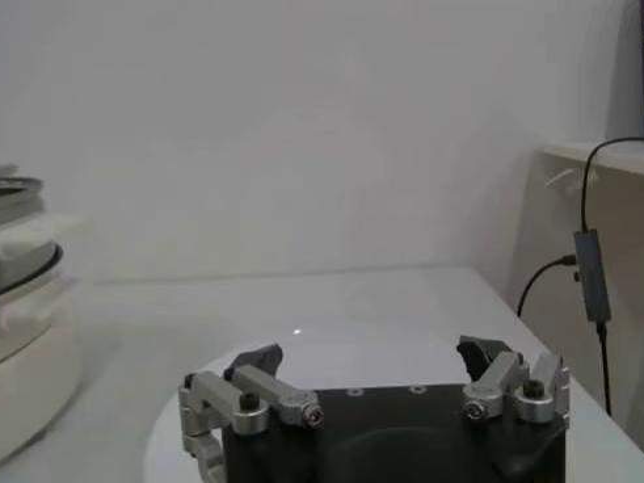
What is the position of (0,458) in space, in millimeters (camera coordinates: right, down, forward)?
(-273, 185, 384)

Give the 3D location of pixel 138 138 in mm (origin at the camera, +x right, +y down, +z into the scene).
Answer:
(-286, -161, 699)

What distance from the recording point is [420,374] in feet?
1.494

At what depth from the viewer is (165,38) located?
25.84 inches

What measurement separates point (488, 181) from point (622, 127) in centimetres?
24.9

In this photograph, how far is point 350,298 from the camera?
0.662 meters

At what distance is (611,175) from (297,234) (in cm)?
50.4

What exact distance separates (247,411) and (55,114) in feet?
2.319

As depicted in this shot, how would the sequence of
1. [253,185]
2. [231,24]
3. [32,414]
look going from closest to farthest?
[32,414] → [231,24] → [253,185]

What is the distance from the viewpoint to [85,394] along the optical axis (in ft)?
1.572

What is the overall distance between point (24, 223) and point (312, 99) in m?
0.439

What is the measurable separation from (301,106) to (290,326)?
1.116 feet

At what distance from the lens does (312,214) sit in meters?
0.743

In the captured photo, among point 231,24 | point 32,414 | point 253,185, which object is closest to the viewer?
point 32,414

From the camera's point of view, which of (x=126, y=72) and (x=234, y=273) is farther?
(x=234, y=273)

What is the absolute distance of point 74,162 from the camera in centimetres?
70.9

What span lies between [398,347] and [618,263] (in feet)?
1.511

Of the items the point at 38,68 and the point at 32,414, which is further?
the point at 38,68

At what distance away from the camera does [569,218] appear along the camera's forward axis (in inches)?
29.74

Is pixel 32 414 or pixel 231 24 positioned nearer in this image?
pixel 32 414

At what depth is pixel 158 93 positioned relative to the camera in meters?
0.680

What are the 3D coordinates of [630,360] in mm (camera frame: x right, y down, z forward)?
(533, 205, 711)

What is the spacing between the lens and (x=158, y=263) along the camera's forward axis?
76.2cm
